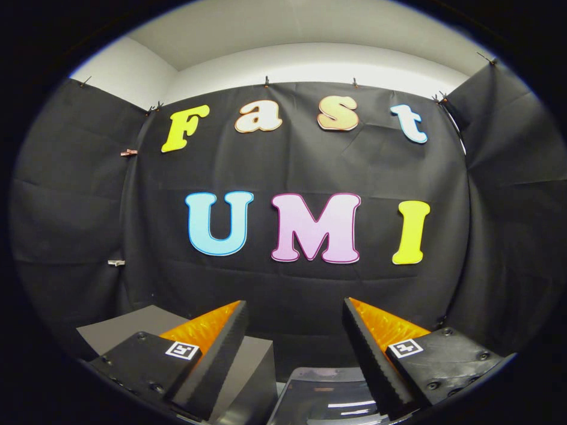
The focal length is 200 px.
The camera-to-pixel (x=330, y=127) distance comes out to 86.5cm.
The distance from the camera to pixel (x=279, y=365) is 75.6cm.
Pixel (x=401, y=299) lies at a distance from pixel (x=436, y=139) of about 95.8cm.
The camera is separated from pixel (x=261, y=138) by 93.8cm.
